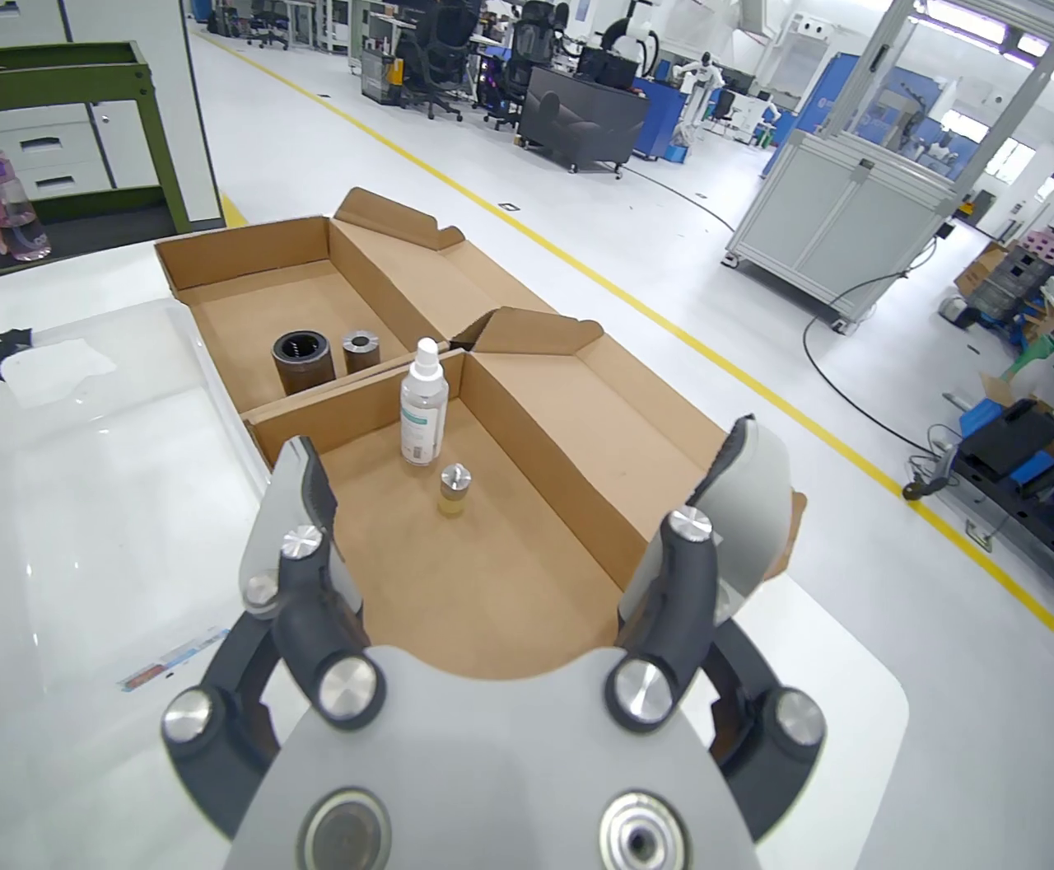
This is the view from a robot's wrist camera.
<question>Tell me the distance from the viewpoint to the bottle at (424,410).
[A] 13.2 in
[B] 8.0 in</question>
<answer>[A]</answer>
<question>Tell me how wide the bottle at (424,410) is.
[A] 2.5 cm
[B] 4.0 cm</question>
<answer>[B]</answer>
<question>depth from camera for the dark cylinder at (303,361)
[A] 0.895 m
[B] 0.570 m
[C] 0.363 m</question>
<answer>[C]</answer>
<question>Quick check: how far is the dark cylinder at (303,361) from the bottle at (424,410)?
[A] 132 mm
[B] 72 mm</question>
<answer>[A]</answer>
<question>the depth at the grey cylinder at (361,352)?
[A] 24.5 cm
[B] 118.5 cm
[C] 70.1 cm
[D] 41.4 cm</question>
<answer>[D]</answer>
